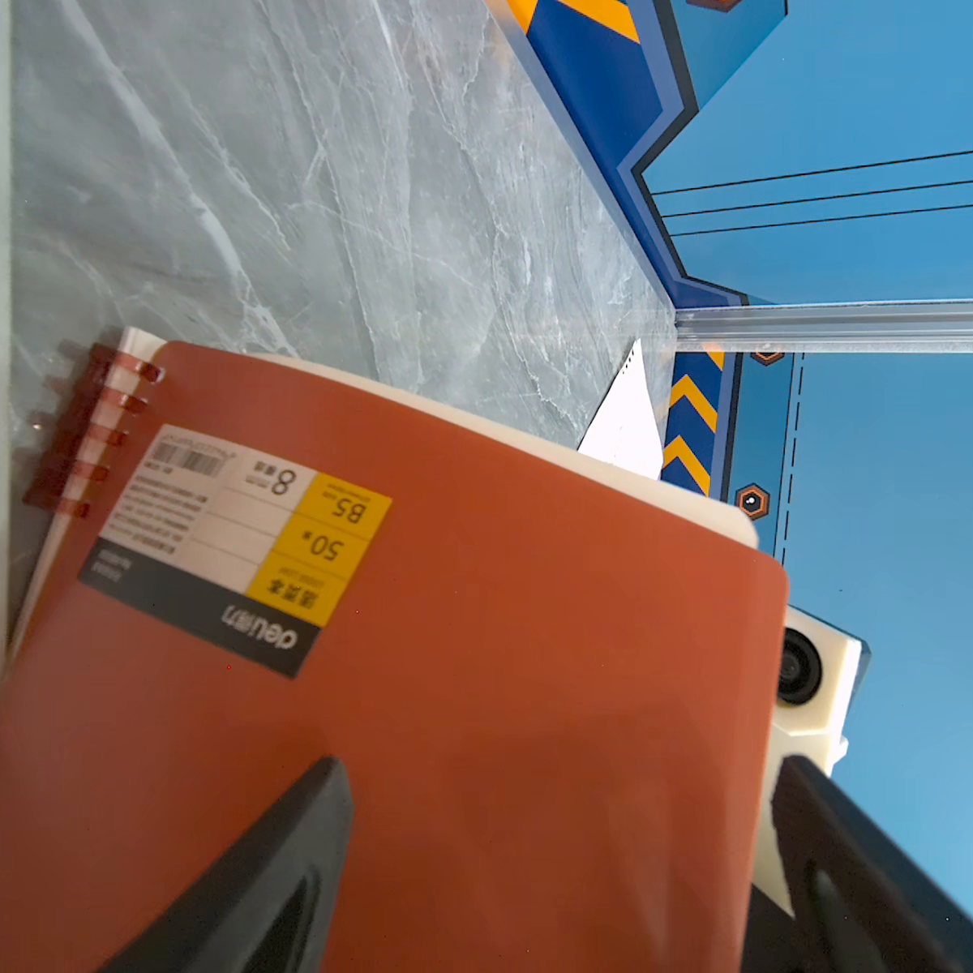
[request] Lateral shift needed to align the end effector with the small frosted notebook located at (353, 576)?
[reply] 0.046 metres left
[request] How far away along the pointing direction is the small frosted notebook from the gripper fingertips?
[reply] 0.034 metres
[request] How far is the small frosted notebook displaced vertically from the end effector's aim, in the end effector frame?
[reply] 0.018 metres up
